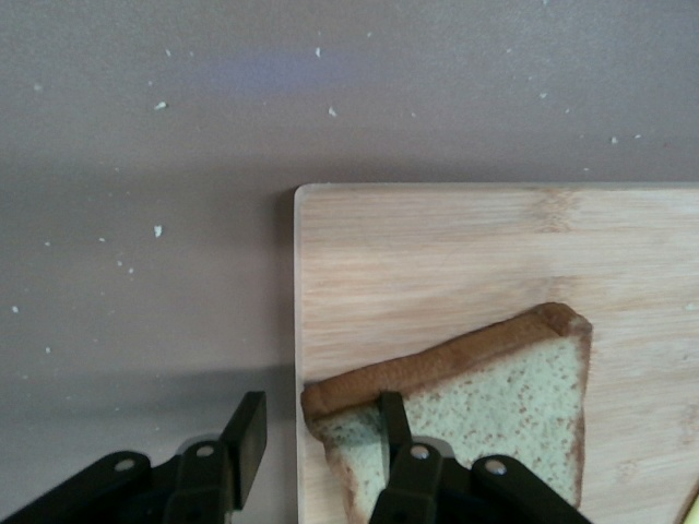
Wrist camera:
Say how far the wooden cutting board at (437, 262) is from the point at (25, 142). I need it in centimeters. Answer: About 14 centimeters apart.
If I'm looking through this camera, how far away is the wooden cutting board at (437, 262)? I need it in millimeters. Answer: 159 millimeters or so.
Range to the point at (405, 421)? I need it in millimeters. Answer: About 134 millimeters.
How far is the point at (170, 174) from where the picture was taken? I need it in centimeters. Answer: I'd estimate 14 centimeters.
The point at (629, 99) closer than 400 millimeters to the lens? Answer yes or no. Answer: yes
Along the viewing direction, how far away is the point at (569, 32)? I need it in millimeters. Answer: It's about 154 millimeters away.
